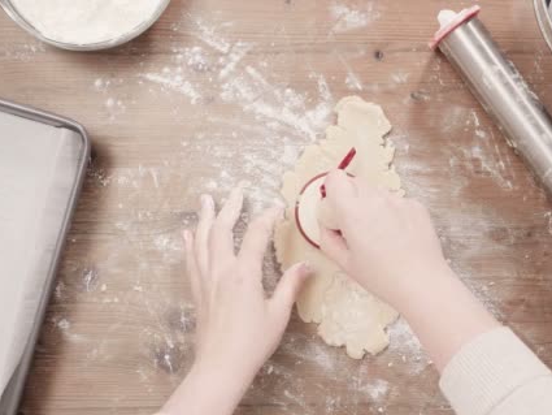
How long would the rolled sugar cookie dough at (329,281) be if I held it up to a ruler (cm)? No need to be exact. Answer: around 25cm
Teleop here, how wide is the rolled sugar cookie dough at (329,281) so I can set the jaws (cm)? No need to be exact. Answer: around 13cm
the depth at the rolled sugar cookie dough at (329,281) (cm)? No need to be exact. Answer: around 90cm
